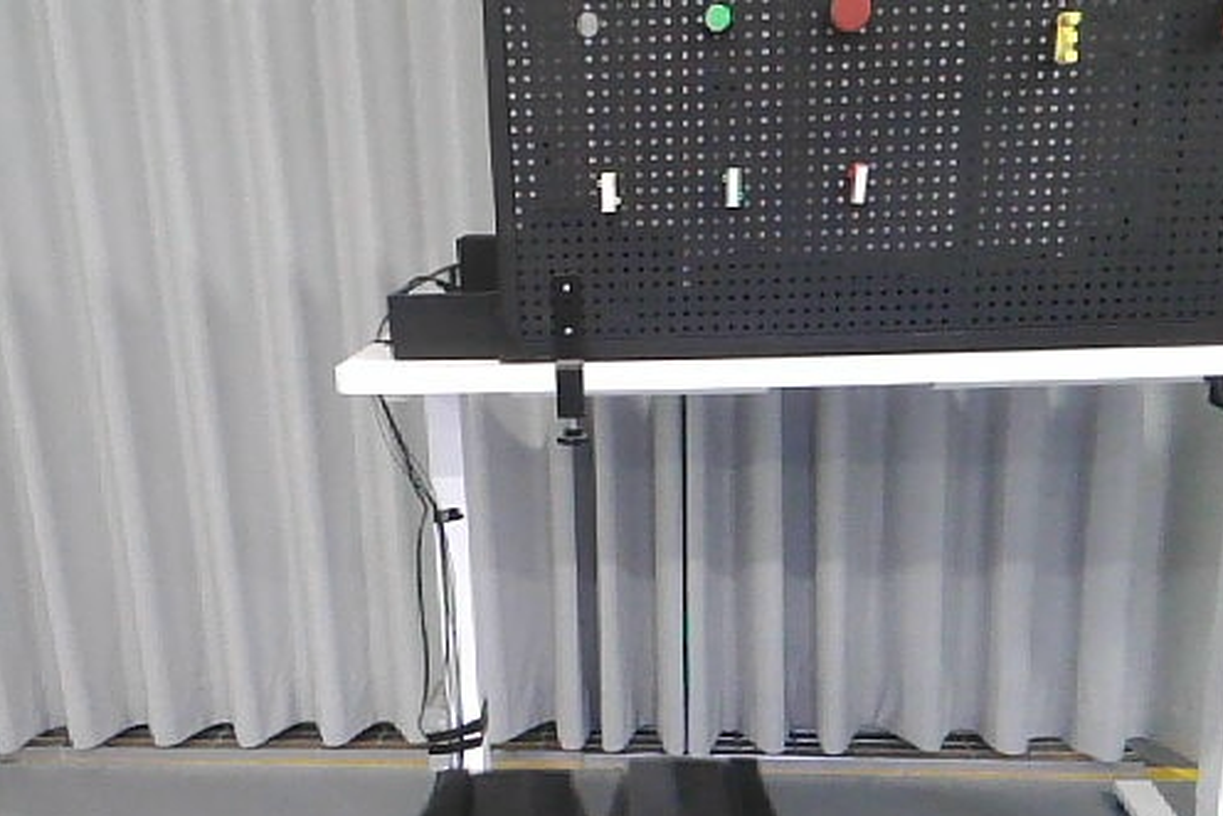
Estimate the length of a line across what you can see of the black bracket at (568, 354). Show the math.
Real size ≈ 17.5 cm
Edges: (566, 276), (572, 444)
Size in the image = √((572 - 566)² + (444 - 276)²) = 168 px
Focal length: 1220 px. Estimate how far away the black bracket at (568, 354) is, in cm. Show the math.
Depth = focal length · real size / size in the image = 1220 · 17.5 / 168 = 127.1 cm
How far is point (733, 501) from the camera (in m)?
2.06
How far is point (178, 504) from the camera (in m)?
2.18
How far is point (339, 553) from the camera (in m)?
2.17
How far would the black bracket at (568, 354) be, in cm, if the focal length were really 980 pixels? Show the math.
Depth = focal length · real size / size in the image = 980 · 17.5 / 168 = 102.1 cm
